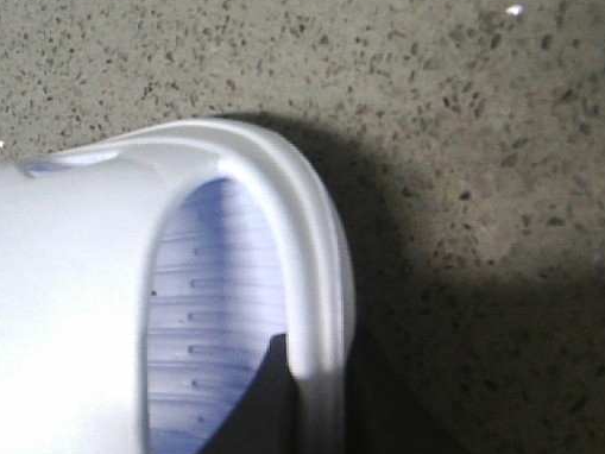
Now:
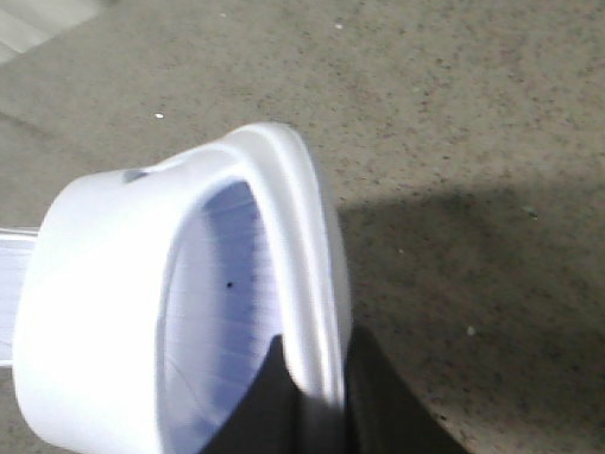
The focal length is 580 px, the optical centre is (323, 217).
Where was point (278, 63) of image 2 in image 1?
out of view
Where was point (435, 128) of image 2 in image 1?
out of view
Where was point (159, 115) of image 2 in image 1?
out of view
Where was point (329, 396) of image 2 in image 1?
moved
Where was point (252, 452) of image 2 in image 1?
on the gripper
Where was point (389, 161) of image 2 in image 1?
out of view
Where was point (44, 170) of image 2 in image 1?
out of view
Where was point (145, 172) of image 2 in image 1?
moved
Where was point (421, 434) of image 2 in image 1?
on the gripper
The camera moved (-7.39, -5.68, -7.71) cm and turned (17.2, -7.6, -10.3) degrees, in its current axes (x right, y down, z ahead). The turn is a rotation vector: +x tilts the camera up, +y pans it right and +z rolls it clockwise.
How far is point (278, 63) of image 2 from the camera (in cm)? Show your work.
Same point in image 1: out of view, so can't triangulate
Estimated depth ≈ 43.0 cm
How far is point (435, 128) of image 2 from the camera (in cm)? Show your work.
Same point in image 1: out of view, so can't triangulate
Estimated depth ≈ 32.0 cm
